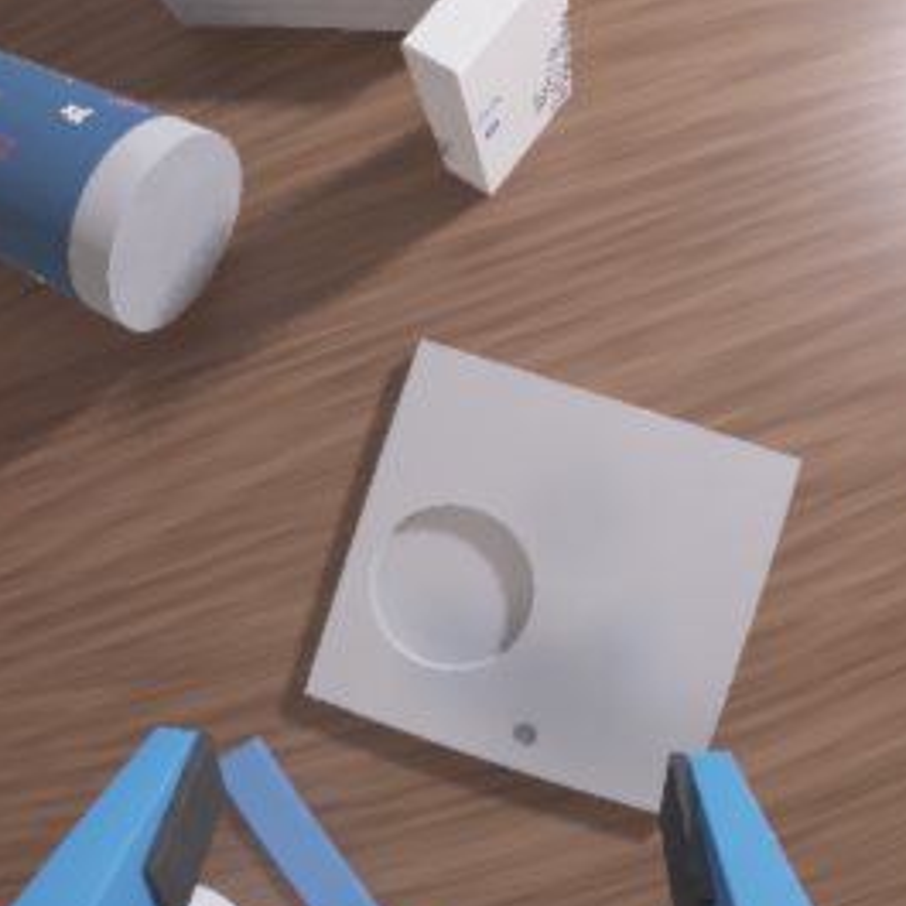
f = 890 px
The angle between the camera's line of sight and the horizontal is 81°.
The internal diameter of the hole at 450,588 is 0.05 meters.
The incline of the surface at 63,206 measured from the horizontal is 18°.
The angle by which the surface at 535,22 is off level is 90°.
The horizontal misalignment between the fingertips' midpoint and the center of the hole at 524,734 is 0.02 meters.
